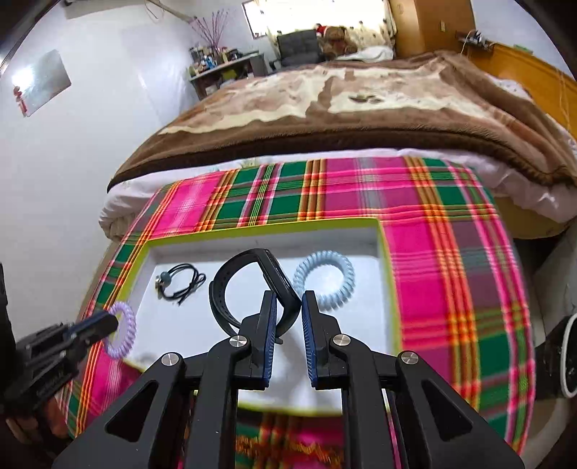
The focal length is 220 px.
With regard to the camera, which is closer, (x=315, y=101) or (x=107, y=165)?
(x=315, y=101)

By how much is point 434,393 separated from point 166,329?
0.761 feet

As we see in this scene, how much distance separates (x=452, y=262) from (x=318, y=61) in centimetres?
226.1

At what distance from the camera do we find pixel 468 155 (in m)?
0.304

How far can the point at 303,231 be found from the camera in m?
0.204

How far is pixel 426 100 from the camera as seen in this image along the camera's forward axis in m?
0.565

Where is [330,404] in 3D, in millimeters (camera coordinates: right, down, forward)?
(32, 116, 126)

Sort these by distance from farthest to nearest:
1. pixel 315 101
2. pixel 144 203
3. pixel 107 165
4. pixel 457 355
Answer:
pixel 107 165 > pixel 315 101 > pixel 144 203 > pixel 457 355

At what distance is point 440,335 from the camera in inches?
5.22

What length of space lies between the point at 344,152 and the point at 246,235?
11.09 inches

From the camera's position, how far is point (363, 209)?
0.767ft

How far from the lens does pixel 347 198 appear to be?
248 mm

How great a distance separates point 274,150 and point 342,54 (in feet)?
6.780

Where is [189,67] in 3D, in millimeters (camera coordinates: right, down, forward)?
(-1049, -1884, 1666)

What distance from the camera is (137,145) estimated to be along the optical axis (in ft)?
4.286

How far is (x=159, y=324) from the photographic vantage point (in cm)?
20.1

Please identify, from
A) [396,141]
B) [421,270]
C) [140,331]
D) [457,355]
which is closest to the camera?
[457,355]

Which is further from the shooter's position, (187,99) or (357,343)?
(187,99)

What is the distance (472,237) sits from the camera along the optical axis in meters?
0.170

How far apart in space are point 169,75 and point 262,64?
3.176ft

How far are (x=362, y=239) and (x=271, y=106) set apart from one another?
2.410 feet

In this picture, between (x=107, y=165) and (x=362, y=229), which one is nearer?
(x=362, y=229)

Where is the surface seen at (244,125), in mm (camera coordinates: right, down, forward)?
(-134, -374, 630)
